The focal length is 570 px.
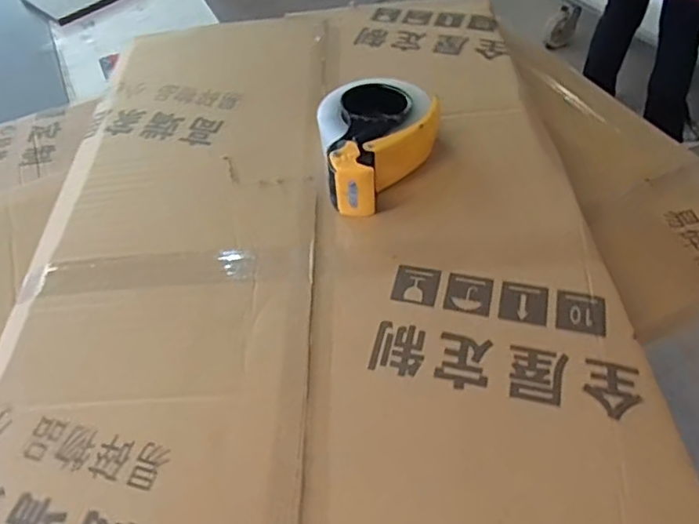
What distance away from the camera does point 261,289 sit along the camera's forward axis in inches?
21.66

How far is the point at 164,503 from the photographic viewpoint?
16.45 inches

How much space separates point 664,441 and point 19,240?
2.396 ft

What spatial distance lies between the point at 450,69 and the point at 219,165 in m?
0.340

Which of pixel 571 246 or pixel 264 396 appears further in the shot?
pixel 571 246

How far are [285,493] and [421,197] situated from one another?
0.327m

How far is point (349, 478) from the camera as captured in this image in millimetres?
427

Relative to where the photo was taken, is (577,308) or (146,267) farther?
(146,267)

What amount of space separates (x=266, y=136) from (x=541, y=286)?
0.368 meters

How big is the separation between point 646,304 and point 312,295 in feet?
4.233

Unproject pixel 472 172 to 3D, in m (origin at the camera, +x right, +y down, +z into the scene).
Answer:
(0.133, -0.097, 0.620)

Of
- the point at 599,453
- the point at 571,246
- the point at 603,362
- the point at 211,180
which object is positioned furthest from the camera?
the point at 211,180

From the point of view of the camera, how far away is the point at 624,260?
1.525 metres

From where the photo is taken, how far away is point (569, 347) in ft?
1.568

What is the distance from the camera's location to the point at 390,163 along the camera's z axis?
1.943 feet

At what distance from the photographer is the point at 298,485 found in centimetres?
42.2

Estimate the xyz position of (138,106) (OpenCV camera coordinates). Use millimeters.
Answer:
(-284, -209, 772)

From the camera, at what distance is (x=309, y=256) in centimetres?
57.0

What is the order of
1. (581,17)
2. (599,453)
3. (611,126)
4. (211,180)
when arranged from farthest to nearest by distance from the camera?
(581,17) > (611,126) > (211,180) > (599,453)

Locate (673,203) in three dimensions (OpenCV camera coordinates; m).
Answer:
(0.371, -0.067, 0.657)

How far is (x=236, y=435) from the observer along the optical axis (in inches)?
17.77

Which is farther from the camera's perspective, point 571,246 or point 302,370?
point 571,246

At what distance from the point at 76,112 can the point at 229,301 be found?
0.791 meters
